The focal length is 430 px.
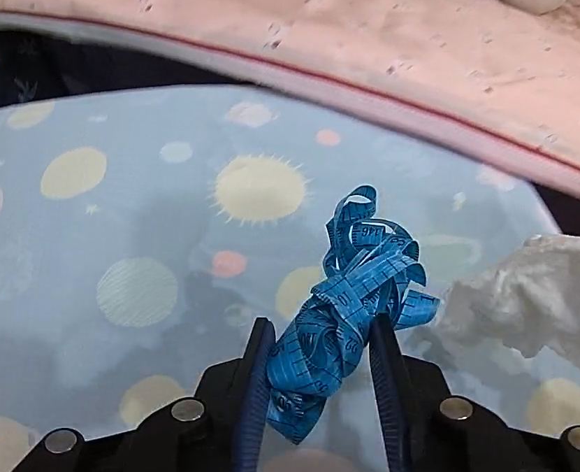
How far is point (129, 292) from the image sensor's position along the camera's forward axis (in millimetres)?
231

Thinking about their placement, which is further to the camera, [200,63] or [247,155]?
[200,63]

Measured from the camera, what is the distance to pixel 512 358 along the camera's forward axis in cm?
22.1

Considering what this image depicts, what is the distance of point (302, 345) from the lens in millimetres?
112

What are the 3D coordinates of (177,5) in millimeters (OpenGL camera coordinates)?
(-116, 226, -374)

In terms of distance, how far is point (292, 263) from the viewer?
0.833ft

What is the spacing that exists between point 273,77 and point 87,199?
18.4 cm

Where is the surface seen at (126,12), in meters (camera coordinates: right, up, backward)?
(-0.169, 0.221, -0.370)

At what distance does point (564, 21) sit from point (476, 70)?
0.398m

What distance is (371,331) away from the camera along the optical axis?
0.115 meters

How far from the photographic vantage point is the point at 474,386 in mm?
210

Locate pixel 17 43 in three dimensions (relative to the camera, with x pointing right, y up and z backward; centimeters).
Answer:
(-40.0, 27.0, -48.5)

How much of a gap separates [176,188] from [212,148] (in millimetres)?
47

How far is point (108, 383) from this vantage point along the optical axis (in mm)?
197

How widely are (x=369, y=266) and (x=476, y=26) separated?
471mm

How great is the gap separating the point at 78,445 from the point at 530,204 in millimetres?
340

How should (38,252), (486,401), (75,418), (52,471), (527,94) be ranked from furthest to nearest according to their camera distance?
(527,94) → (38,252) → (486,401) → (75,418) → (52,471)

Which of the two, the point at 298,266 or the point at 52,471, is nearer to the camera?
the point at 52,471

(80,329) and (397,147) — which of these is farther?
(397,147)

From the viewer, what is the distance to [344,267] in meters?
0.130

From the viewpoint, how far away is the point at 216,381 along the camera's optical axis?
93mm

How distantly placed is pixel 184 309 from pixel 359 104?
8.52 inches

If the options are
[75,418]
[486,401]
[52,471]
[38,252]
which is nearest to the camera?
[52,471]
